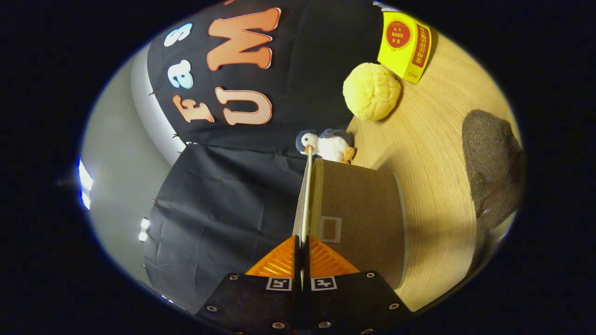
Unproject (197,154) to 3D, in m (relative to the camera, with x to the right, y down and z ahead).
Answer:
(-0.875, -0.180, 1.050)

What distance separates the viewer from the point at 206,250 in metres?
0.684

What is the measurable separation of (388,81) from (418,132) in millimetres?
138

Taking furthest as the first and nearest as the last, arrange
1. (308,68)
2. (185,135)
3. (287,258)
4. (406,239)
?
(185,135)
(308,68)
(406,239)
(287,258)

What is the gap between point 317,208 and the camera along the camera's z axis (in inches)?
7.26

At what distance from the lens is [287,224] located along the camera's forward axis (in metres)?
0.833

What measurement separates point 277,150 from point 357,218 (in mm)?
902

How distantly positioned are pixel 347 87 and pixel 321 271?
0.377m

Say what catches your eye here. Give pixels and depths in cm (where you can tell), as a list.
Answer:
- storage box (361,218): 18.6 cm
- yellow carton (404,45)
- knobbly yellow ball (371,92): 24.5 cm
- plush penguin (326,145): 50.6 cm
- worktop (433,154)

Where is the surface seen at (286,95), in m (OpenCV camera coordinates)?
(-0.073, -0.408, 0.607)

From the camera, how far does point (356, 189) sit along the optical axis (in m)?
0.213

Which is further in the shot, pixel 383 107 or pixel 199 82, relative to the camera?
pixel 199 82

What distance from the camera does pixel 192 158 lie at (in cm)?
102.7

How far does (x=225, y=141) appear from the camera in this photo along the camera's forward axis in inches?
39.57

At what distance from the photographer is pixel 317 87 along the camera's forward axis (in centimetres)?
54.4

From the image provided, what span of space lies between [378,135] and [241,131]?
0.846 metres

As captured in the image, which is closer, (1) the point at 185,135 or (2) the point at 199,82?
(2) the point at 199,82

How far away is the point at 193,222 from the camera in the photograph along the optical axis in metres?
0.767
